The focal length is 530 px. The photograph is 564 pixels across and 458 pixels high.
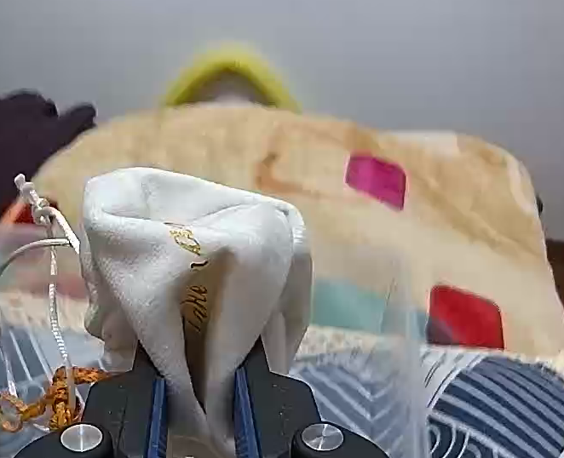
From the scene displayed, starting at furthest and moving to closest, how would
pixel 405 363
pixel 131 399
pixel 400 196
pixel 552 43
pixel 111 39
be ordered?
pixel 111 39 > pixel 552 43 > pixel 400 196 > pixel 405 363 > pixel 131 399

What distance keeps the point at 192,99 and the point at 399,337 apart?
4.456ft

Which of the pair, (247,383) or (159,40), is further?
(159,40)

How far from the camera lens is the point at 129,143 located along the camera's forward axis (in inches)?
28.50

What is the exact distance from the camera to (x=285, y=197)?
62.5cm

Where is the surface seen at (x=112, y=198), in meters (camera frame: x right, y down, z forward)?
(-0.038, -0.007, 0.114)

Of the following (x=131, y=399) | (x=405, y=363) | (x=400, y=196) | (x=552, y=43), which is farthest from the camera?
(x=552, y=43)

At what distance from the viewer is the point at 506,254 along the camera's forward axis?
63.8 centimetres

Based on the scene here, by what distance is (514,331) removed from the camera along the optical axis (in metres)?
0.500

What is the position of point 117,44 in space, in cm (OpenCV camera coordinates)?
(-47.4, -54.6, 143.6)

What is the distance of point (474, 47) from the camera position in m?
1.345

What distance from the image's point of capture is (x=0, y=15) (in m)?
1.403

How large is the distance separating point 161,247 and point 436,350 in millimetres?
216

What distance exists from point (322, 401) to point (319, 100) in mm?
1300

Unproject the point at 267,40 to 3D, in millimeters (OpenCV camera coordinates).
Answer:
(-31, -520, 1401)

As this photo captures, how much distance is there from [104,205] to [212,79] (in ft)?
4.617

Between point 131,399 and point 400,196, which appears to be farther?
point 400,196

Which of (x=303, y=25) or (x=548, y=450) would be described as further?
(x=303, y=25)

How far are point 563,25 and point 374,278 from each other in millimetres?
1404

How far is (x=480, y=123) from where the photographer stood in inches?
57.37

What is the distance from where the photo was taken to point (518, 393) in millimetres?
241

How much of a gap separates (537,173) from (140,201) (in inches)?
64.34

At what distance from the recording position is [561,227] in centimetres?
159.5
